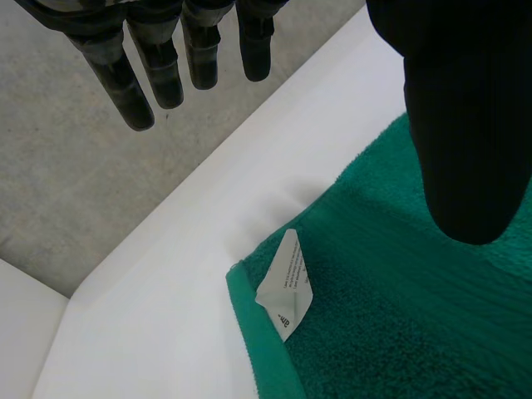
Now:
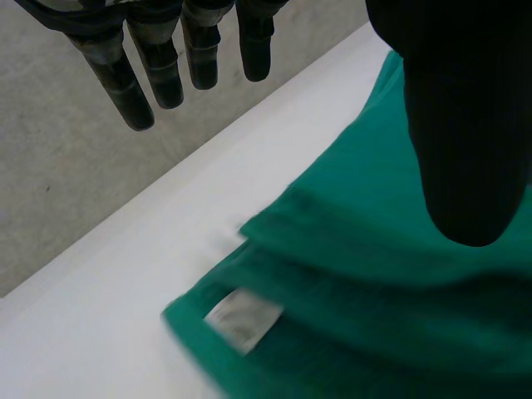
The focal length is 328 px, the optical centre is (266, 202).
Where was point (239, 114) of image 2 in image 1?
[347, 18]
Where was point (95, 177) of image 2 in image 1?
[207, 101]
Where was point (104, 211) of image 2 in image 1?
[218, 136]
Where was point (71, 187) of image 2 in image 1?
[186, 113]
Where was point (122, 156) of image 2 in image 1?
[231, 77]
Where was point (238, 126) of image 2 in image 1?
[351, 29]
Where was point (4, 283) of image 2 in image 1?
[140, 210]
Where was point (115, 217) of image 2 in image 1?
[232, 140]
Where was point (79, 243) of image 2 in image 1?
[200, 169]
